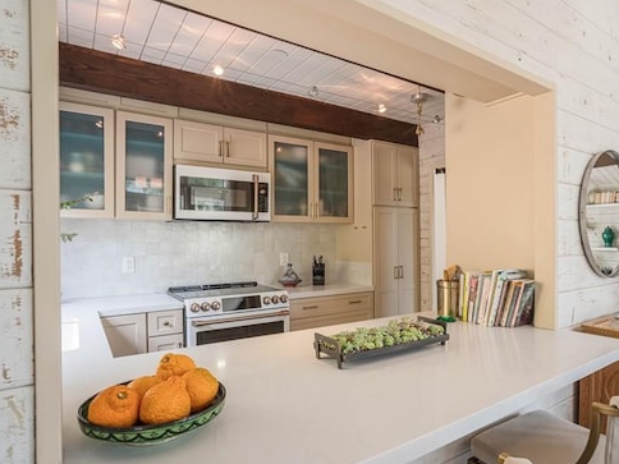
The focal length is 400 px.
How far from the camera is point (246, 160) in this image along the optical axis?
349cm

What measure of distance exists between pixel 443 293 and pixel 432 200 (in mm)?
2180

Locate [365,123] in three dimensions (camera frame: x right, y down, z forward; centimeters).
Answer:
(53, -102, 376)

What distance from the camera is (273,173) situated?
3633mm

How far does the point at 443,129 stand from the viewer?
3845mm

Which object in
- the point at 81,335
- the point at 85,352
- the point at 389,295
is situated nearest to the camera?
the point at 85,352

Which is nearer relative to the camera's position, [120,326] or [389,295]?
[120,326]

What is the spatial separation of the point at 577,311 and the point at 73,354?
7.23 feet

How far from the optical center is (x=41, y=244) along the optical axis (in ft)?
2.45

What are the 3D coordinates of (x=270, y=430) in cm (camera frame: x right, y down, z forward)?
(-8, 43, 88)

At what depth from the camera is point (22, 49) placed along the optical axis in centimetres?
75

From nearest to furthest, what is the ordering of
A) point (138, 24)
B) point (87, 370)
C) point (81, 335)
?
point (87, 370) < point (81, 335) < point (138, 24)

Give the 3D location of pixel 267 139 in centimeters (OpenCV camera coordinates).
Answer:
(-35, -81, 360)

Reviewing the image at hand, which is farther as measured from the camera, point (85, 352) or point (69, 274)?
point (69, 274)

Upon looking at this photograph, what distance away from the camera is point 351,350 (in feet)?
4.24

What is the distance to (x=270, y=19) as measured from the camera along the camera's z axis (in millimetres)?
1267

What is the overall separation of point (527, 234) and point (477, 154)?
0.50 meters

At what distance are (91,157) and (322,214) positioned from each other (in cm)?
193

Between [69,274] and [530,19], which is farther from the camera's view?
[69,274]

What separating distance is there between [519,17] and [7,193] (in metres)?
1.86

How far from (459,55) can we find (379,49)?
295mm

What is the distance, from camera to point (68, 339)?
6.70 ft

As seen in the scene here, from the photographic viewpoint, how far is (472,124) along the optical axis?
6.79 ft
